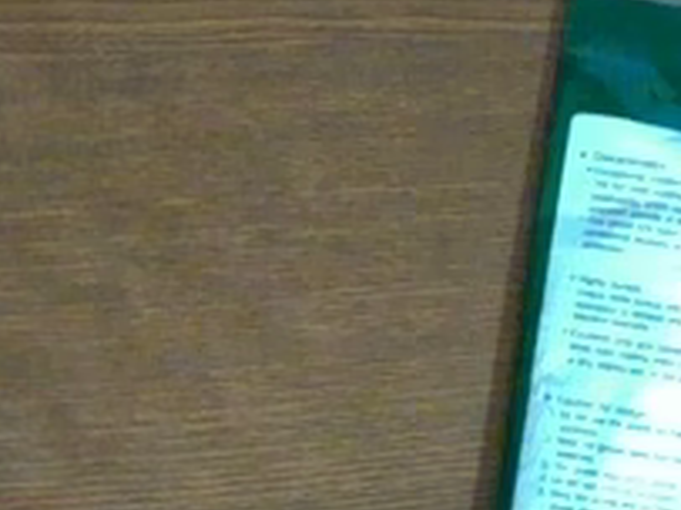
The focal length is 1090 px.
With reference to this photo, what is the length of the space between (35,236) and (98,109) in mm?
40

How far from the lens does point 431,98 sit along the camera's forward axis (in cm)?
31.9

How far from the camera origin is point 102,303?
0.316 m

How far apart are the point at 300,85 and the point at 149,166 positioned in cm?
4.9

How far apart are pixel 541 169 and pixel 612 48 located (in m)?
0.042

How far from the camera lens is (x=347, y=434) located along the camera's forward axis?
0.316 m

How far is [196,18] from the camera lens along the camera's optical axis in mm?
319

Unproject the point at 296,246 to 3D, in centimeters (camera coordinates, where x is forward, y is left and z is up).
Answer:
(31.7, 1.2, 0.3)

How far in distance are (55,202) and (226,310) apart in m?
0.058

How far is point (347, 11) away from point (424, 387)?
11.2cm

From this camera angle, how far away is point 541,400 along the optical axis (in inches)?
12.07

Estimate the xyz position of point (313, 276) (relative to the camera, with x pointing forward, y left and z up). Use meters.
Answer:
(0.317, 0.007, -0.006)

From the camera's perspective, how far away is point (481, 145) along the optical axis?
31.9cm

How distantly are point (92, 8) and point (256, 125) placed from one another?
5.9cm

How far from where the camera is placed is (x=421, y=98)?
31.9cm

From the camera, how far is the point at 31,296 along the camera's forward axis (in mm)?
316

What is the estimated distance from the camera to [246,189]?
31.8 cm

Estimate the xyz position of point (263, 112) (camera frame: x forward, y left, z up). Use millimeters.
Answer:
(319, 22, 42)
